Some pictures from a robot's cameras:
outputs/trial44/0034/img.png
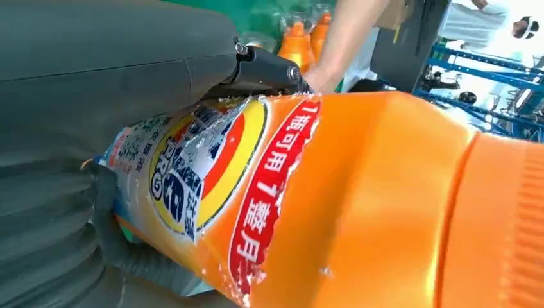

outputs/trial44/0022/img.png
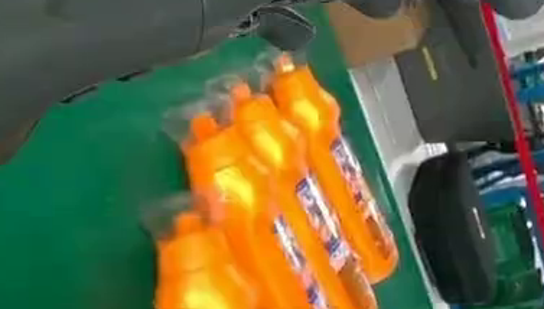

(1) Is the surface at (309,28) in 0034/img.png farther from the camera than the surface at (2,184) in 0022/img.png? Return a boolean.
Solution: True
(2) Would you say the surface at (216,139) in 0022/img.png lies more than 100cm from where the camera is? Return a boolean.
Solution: False
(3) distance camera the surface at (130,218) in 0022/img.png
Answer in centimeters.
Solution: 48.0cm
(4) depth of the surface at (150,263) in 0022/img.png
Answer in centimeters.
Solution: 48.3cm
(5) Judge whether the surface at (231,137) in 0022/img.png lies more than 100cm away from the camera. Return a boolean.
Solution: False
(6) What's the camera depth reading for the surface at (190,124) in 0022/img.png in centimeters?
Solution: 53.3cm
